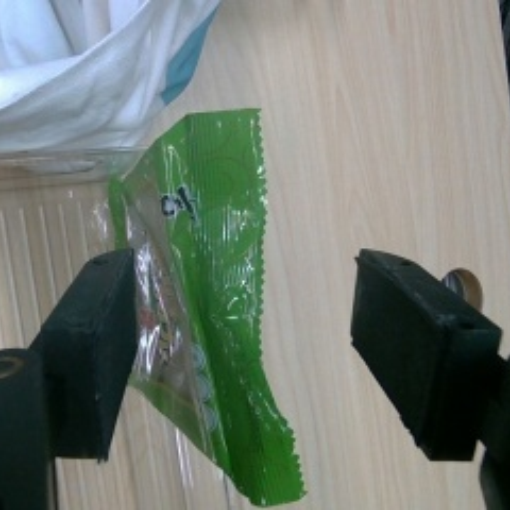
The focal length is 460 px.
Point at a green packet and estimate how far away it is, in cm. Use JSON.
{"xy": [188, 198], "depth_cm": 13.9}
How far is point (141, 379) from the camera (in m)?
0.215
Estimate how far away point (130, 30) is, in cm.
16.5
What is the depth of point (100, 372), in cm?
7.4
